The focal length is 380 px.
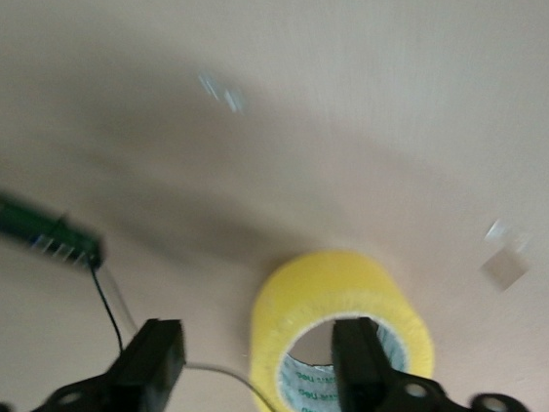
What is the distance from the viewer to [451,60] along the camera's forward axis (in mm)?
213

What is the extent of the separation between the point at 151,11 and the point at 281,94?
80mm

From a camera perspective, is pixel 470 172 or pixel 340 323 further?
pixel 470 172

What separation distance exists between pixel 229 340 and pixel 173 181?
12.1 cm

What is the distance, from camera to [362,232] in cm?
24.7

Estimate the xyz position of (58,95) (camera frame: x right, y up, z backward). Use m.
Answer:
(-0.119, 0.061, -0.207)

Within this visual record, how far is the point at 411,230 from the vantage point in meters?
0.249

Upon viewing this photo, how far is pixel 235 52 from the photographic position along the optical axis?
0.205 m

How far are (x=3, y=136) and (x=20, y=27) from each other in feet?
0.195

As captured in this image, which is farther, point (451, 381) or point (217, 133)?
point (451, 381)

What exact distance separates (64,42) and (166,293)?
0.159 m

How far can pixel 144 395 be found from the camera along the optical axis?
102mm

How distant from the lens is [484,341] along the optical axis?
286 mm

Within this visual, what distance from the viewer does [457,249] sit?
257mm

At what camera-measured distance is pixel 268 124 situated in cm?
21.9

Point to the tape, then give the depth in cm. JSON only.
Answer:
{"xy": [342, 293], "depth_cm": 20.7}

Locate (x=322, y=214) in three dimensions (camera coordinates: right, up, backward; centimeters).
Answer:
(3.0, -0.5, -24.1)

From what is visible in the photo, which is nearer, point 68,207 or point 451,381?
point 68,207
